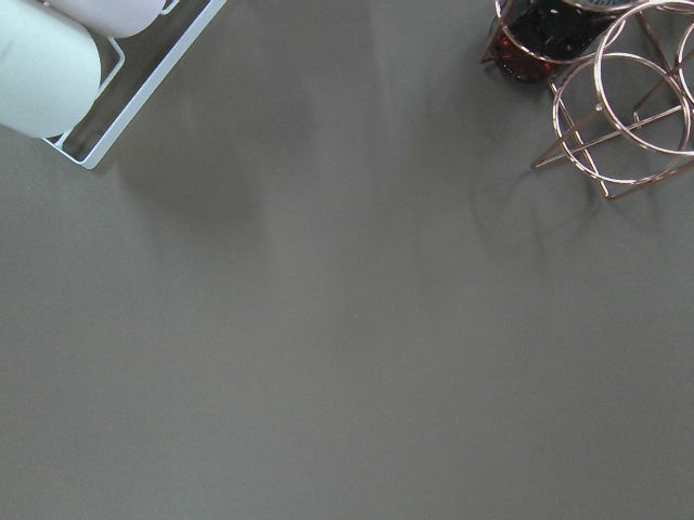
The estimated depth of the spot at pixel (657, 475) from the camera is 353 mm.
The estimated depth of the spot at pixel (397, 495) from the camera is 354 mm.
As the crow flies, the spot at pixel (45, 493) to the spot at pixel (397, 495) is 251 mm.
